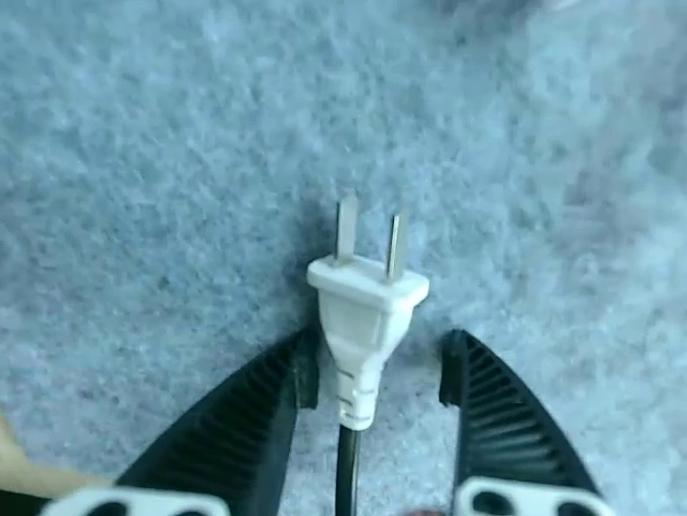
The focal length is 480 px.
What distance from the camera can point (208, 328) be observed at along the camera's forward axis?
11.7cm

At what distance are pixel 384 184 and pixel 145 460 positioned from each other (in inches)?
2.81

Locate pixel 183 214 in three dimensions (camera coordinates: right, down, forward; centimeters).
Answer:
(-3.8, -1.0, 10.7)

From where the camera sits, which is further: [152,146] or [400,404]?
[400,404]

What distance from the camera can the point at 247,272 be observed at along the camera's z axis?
0.113 m

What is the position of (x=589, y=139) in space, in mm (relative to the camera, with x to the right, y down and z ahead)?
(52, -27, 108)

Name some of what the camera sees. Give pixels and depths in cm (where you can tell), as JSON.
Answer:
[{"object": "grey carpet", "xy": [162, 161], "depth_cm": 10.4}, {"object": "white two-prong plug", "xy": [365, 312]}]

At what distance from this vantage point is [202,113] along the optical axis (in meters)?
0.101

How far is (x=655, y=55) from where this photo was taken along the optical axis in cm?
10.4

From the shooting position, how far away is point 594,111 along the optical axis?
0.107 metres

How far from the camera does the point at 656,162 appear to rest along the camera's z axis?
4.38 inches

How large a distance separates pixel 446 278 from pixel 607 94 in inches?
2.10

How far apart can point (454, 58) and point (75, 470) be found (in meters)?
0.138

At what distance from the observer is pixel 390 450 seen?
132 millimetres

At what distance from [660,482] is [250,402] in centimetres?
12.4

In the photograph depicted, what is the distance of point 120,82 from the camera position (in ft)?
0.323

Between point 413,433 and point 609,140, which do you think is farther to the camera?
point 413,433
